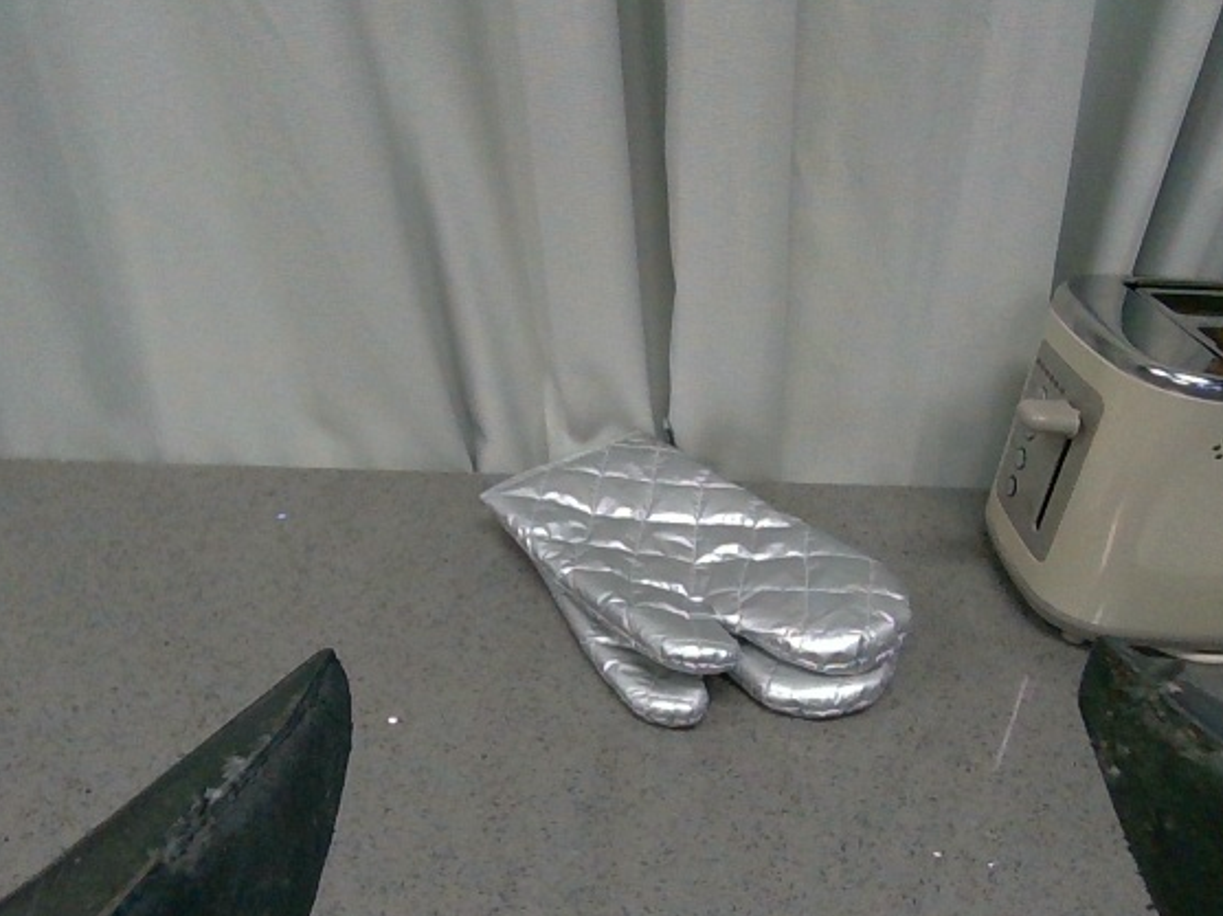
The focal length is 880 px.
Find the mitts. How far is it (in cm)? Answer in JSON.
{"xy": [699, 574], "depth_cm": 54.0}
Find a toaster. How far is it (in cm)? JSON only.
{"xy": [1160, 486], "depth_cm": 45.7}
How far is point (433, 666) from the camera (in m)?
0.507
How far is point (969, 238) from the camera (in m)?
0.569
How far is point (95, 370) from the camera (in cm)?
65.1
